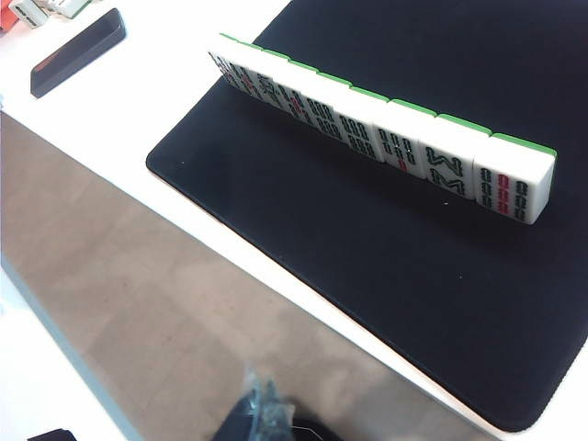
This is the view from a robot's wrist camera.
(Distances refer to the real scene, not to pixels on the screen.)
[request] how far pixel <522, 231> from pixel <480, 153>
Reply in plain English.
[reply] The distance is about 5.3 centimeters.
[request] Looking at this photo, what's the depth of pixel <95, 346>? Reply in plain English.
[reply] Roughly 123.4 centimeters from the viewpoint.
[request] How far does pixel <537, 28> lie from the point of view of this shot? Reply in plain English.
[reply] Maybe 29.5 centimeters.
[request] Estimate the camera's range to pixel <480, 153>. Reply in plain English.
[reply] Somewhere near 21.5 centimeters.
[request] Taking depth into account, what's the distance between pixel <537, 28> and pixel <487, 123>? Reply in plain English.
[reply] Close to 8.9 centimeters.
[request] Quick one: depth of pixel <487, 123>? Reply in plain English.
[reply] Depth: 27.4 centimeters.
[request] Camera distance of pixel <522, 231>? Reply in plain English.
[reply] The depth is 23.2 centimeters.
